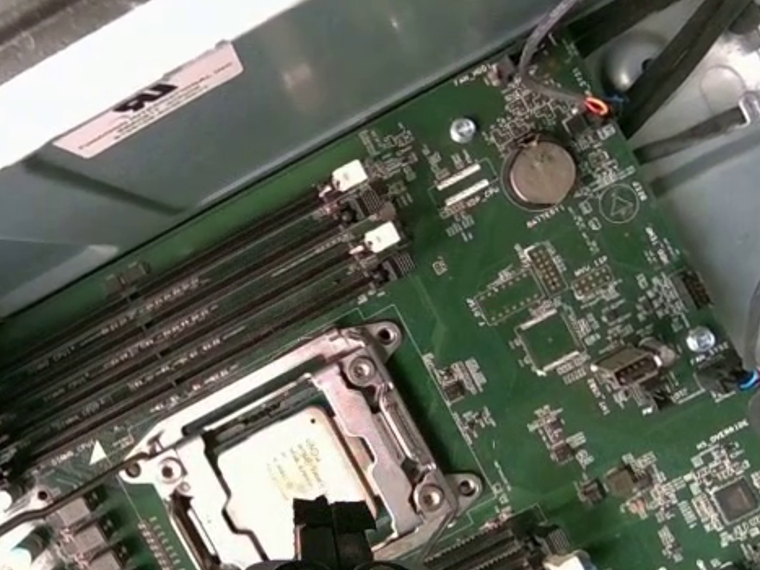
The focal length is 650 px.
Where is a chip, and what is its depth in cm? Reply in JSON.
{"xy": [736, 500], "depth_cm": 20.4}
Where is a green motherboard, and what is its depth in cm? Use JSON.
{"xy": [479, 243], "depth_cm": 20.6}
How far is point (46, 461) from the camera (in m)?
0.213
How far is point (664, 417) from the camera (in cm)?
20.5
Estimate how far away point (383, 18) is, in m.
0.120
